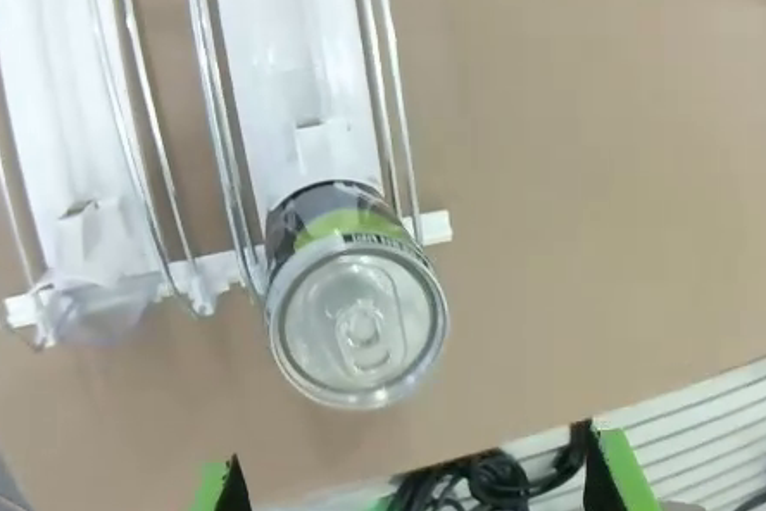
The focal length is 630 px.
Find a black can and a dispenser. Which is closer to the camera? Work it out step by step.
Black can: at (354, 316), depth ≈ 18.3 cm
Dispenser: at (43, 99), depth ≈ 27.0 cm
Depths: 18.3 < 27.0
Closer: black can
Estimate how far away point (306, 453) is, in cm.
37.5
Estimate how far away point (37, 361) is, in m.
0.324
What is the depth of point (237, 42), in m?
0.279
